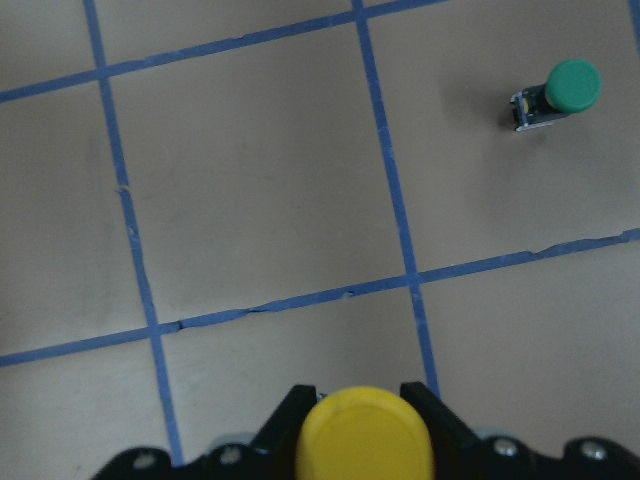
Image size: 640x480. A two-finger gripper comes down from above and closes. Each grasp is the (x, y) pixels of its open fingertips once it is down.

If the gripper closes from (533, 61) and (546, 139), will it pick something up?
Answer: Yes

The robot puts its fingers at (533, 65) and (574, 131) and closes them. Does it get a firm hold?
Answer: Yes

